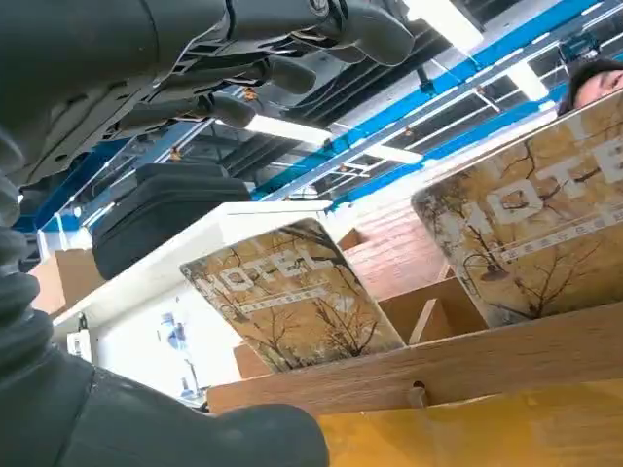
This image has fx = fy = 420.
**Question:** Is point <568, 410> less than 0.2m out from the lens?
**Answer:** Yes

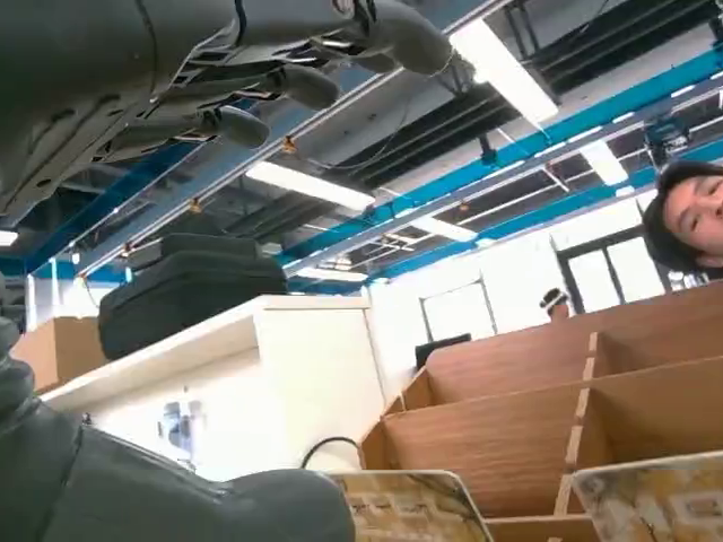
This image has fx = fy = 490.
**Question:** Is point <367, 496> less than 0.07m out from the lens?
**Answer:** No

